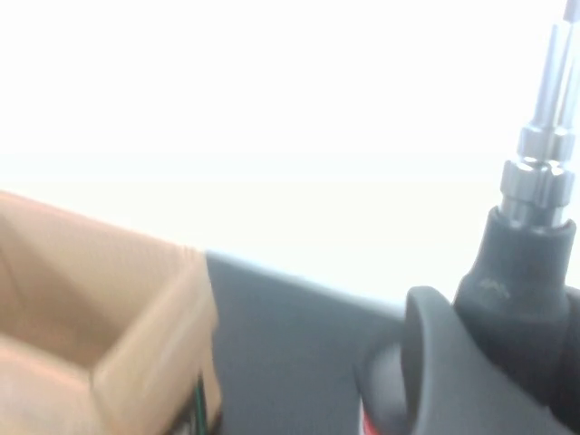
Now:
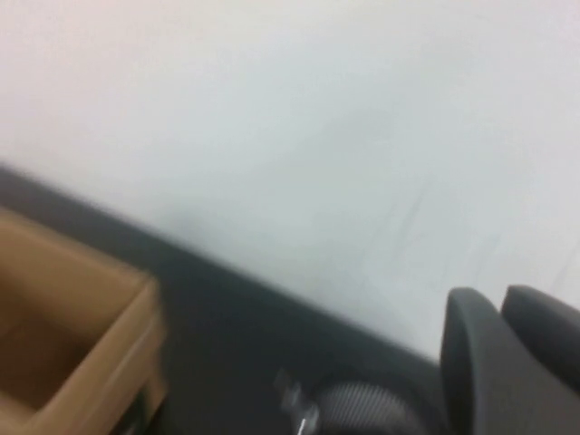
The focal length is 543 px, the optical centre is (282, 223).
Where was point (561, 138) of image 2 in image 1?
out of view
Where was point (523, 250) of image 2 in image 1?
out of view
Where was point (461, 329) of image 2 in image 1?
on the gripper
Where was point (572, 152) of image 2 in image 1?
out of view
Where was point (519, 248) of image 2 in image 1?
out of view
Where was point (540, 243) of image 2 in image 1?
out of view
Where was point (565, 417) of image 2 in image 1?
on the gripper
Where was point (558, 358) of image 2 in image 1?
on the gripper
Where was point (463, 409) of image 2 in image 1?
on the gripper
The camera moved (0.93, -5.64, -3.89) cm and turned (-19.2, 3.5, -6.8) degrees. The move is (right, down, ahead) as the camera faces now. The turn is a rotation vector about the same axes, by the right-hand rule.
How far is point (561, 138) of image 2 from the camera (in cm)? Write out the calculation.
Same point in image 1: out of view, so can't triangulate
Depth ≈ 37.5 cm
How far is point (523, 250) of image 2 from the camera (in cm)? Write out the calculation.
Same point in image 1: out of view, so can't triangulate
Depth ≈ 43.4 cm
